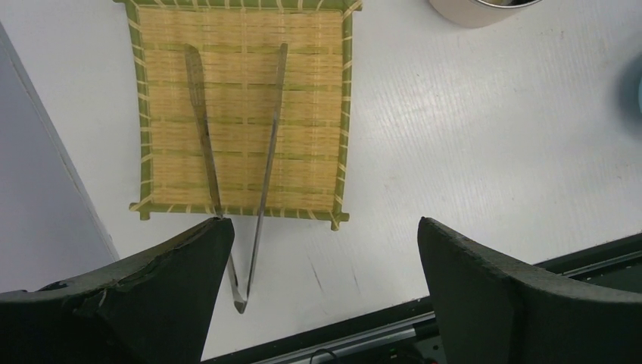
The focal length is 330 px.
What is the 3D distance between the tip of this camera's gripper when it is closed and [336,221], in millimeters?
179

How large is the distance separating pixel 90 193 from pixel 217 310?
19.2 centimetres

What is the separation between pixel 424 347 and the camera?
38.7cm

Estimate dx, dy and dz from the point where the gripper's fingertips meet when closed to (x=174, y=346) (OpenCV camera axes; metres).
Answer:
(-0.043, 0.029, -0.053)

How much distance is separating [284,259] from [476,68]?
0.927 feet

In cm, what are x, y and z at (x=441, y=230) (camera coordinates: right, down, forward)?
(4.3, 1.7, 12.2)

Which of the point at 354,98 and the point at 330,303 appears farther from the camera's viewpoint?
the point at 330,303

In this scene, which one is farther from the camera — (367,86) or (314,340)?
(314,340)

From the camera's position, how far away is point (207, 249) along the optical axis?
0.400 ft

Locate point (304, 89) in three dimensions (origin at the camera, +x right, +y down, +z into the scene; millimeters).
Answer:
(-20, -94, 322)

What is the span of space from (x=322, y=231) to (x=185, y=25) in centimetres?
24.5

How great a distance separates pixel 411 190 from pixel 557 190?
6.15 inches

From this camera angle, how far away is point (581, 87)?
324mm

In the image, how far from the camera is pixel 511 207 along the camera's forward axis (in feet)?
1.154

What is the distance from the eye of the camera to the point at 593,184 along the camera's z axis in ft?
1.130

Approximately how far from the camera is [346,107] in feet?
1.056

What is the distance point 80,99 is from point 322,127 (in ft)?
0.828

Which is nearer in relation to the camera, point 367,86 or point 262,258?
point 367,86

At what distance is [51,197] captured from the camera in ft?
1.164

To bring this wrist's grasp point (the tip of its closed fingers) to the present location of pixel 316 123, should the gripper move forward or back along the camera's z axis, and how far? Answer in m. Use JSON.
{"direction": "forward", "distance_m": 0.179}

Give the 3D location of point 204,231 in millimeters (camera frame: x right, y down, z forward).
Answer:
(-44, 17, 121)

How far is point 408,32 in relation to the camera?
31.6 centimetres

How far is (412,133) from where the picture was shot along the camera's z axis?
1.106ft

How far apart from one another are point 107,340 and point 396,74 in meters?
0.316

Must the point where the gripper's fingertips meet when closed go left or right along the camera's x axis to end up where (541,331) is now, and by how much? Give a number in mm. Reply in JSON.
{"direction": "right", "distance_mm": 44}
